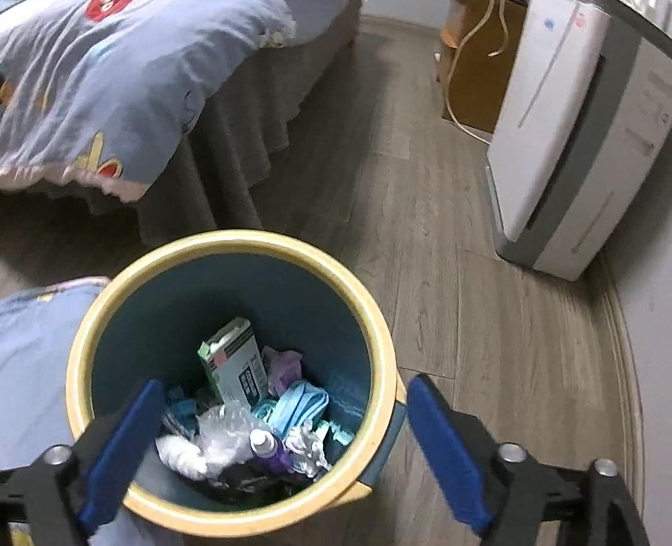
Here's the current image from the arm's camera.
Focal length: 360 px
the spot at pixel (x=268, y=60) z distance from camera (millimetres): 511
measured depth of the spot at pixel (x=77, y=266) (millimetres): 600
nearer item, the spot at pixel (x=258, y=374) vs the trash bin at pixel (x=113, y=310): trash bin at pixel (x=113, y=310)
